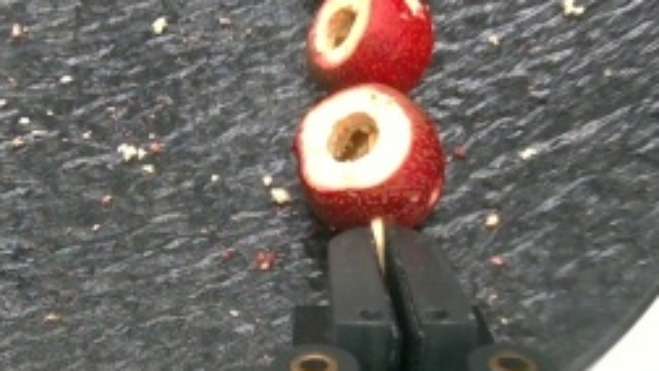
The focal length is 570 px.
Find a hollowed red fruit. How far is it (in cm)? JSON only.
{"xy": [370, 155], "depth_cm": 9.5}
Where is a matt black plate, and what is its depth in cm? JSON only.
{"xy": [58, 257], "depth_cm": 11.8}
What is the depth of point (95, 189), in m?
0.128
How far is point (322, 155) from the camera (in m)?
0.098
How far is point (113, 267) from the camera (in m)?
0.119
